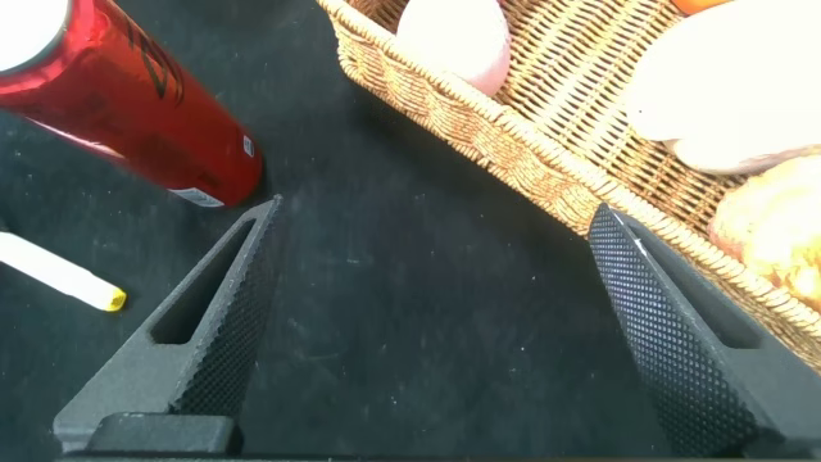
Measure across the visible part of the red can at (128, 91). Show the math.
Actual size ≈ 5.0 cm
Endpoints: (98, 153), (153, 42)
Size in the image = sqrt((153 - 98)^2 + (153 - 42)^2) = 124 px
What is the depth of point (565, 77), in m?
0.259
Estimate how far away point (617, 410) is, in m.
0.218
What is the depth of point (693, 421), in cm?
7.8
